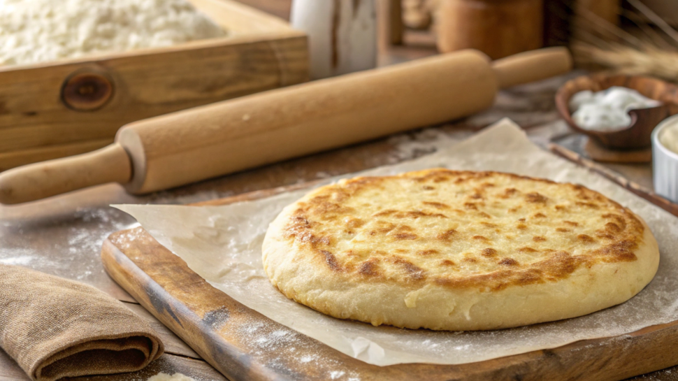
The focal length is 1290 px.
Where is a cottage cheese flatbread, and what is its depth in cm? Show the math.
Position in the image: (457, 249)
Endpoints: (263, 249), (655, 253)
Apparent size = sqrt((655 - 263)^2 + (253 - 249)^2) = 392 px
Physical size ≈ 23.9 cm
Depth = focal length * physical size / apparent size = 1290 * 23.9 / 392 = 78.7 cm
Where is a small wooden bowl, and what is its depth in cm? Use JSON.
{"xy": [638, 117], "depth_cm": 99.8}
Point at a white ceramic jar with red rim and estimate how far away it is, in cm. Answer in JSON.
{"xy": [336, 12], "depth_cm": 112.2}
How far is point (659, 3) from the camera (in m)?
1.256
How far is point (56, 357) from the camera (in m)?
0.722
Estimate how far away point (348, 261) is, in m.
0.771
